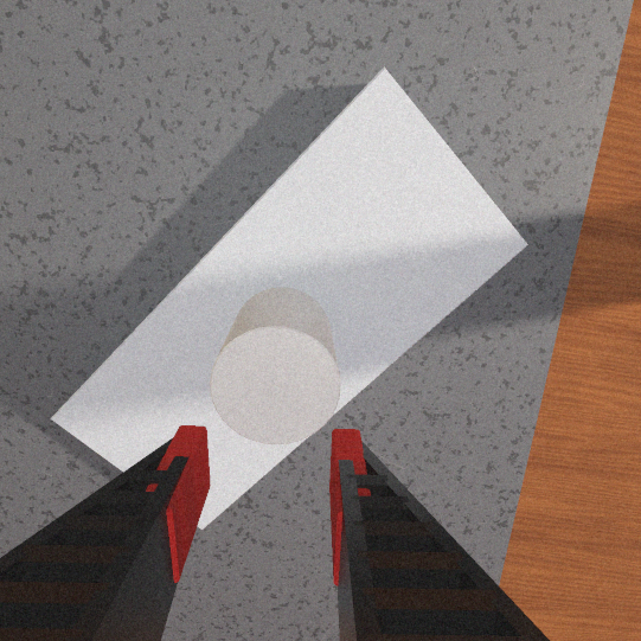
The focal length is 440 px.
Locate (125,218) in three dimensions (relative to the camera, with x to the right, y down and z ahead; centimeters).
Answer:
(-9.3, -4.8, 21.0)

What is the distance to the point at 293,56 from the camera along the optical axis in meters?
0.192

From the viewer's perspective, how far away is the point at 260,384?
145 millimetres

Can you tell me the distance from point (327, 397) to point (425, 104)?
141 millimetres

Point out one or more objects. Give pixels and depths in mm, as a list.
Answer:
- box (322,238): 186 mm
- cylinder (277,369): 144 mm

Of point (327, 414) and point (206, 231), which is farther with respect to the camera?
point (206, 231)

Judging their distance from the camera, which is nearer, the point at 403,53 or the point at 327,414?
the point at 327,414

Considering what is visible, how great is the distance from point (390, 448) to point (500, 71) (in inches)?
7.75

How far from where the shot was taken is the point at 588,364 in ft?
0.804

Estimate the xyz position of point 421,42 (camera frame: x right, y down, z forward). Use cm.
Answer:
(4.4, -12.1, 19.3)

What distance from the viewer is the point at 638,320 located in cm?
23.8

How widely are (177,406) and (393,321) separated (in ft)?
0.357

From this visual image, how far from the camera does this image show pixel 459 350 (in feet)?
0.778

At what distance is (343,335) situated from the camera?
20.0cm

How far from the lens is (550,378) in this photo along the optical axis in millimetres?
247

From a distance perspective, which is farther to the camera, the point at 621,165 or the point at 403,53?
the point at 621,165

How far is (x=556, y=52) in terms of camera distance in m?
0.196

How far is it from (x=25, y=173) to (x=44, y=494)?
178 millimetres
